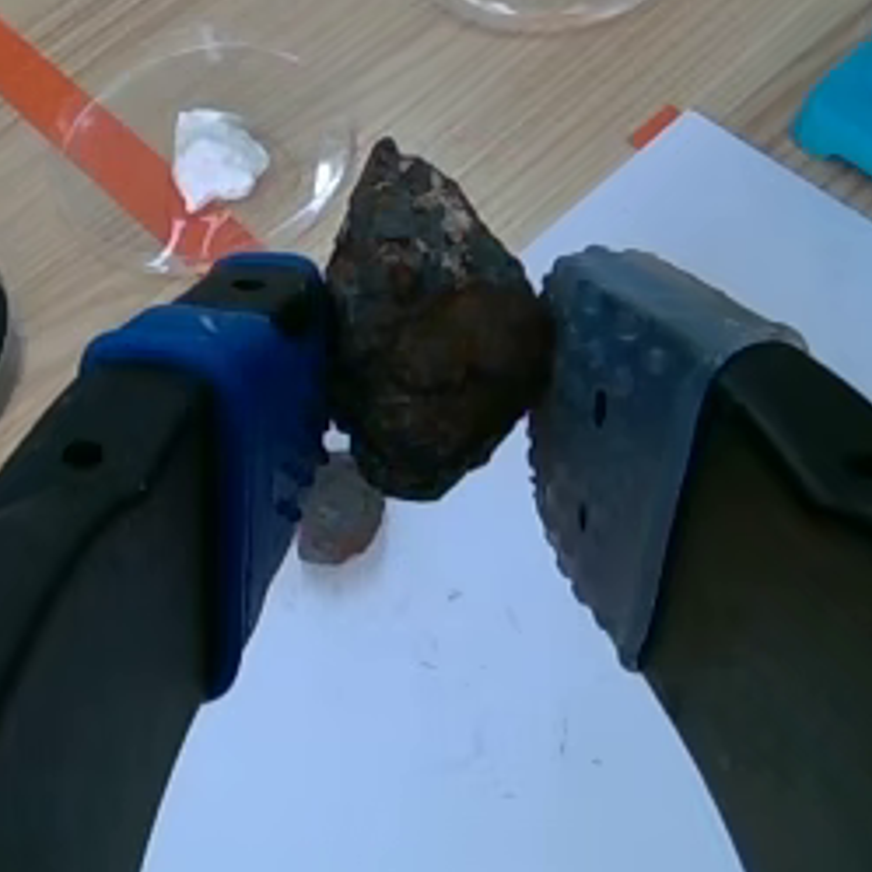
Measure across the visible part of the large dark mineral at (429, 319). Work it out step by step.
True size ≈ 2.0 cm
Edges: (339, 322), (549, 316)
Size in the image = √((549 − 339)² + (322 − 316)²) = 210 px
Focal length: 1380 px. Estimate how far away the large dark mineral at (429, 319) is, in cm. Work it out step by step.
Depth = focal length × true size ÷ size in the image = 1380 × 2.0 ÷ 210 = 13.1 cm
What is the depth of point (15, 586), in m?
0.088
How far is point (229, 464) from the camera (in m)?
0.117
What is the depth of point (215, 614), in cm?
12.3
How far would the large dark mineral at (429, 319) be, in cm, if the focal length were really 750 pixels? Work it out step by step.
Depth = focal length × true size ÷ size in the image = 750 × 2.0 ÷ 210 = 7.1 cm
